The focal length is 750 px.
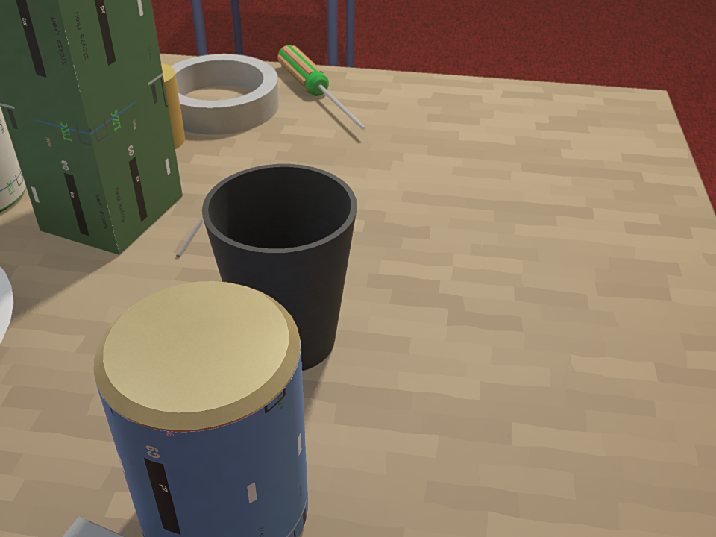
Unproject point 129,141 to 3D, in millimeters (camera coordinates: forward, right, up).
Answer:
(460, -140, 78)

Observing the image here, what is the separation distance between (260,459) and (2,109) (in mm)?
294

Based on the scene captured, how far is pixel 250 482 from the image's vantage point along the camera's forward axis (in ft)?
0.90

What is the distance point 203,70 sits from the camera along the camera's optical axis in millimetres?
655

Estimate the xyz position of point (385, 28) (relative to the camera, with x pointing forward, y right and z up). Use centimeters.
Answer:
(290.6, 10.5, 92.8)

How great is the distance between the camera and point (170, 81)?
55.3cm

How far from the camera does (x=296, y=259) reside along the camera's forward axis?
13.56 inches

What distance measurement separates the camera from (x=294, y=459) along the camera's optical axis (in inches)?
11.53

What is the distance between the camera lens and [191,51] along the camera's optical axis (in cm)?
272.3

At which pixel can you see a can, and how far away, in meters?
(208, 412), 0.247 meters

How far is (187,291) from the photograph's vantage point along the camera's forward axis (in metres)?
0.29

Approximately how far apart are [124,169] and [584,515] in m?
0.33

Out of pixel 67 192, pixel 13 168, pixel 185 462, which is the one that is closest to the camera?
pixel 185 462

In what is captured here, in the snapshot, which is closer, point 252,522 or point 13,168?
point 252,522

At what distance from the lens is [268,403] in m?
0.26

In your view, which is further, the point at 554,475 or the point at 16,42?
the point at 16,42

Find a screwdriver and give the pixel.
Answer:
(309, 76)

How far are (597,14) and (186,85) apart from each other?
9.148 feet

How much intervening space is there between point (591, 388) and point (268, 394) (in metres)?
0.21
